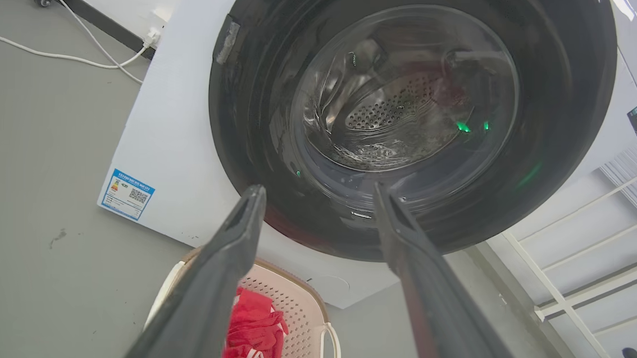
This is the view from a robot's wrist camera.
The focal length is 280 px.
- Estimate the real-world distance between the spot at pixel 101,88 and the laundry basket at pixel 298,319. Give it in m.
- 0.819 m
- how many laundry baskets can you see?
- There is one laundry basket.
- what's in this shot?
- A wrist-camera view of a front-load washing machine with a round glass door, a basket of red clothes below it and a white rack off to the right.
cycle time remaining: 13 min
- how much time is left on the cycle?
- There are 13 minutes left.
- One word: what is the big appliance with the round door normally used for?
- Washing
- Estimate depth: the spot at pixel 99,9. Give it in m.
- 0.899 m
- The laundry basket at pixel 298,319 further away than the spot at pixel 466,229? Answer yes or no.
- Yes
